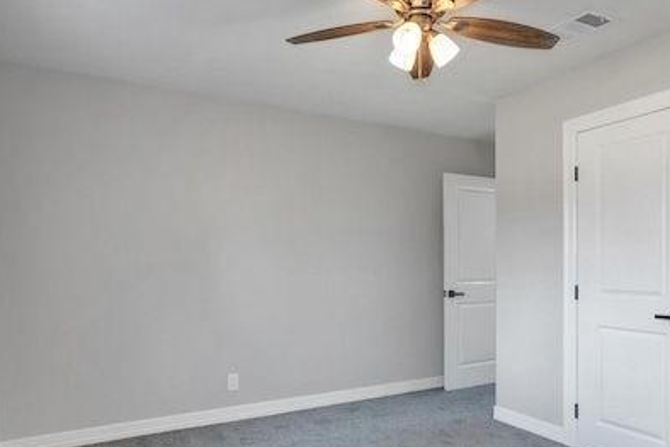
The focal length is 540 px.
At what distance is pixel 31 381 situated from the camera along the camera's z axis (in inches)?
138

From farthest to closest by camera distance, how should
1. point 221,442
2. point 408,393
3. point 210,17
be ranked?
1. point 408,393
2. point 221,442
3. point 210,17

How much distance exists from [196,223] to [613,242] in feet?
9.24

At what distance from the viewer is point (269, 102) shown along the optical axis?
4.28m

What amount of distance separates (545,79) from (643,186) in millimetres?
1043

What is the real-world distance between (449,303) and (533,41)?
9.37 ft

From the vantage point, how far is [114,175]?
3841mm

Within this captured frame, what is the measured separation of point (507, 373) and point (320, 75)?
96.5 inches

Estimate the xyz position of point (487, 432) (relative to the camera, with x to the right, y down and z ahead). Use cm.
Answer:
(105, 145, 352)

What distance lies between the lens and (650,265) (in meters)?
2.81

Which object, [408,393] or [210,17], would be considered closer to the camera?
[210,17]

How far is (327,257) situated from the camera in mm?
4495

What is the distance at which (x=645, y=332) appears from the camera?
111 inches

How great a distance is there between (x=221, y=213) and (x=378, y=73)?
5.01 ft

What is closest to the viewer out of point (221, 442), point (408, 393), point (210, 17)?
point (210, 17)

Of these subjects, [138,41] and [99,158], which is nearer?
[138,41]

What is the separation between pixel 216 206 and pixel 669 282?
3027 millimetres

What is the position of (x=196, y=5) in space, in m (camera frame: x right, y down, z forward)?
(-0.65, -1.03, 2.78)

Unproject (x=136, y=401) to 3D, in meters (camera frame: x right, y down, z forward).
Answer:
(-1.35, 1.24, 3.75)

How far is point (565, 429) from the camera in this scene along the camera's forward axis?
324cm

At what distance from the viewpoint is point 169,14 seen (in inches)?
113

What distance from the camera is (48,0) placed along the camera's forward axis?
281 cm
